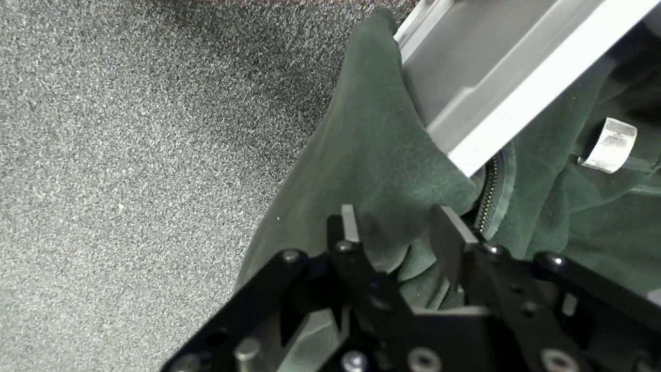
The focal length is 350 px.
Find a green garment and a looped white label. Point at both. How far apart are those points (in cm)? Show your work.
Green garment: pixel (570, 210), depth ~ 32.4 cm
Looped white label: pixel (613, 146), depth ~ 31.2 cm
Difference across the image ~ 6.4 cm
Depth difference = 32.4 - 31.2 = 1.2 cm
Distance = sqrt(difference across the image**2 + depth difference**2) = sqrt(6.4**2 + 1.2**2) = 6.5 cm
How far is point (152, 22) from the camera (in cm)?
86.4
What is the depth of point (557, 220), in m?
0.293
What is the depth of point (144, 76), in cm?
92.6
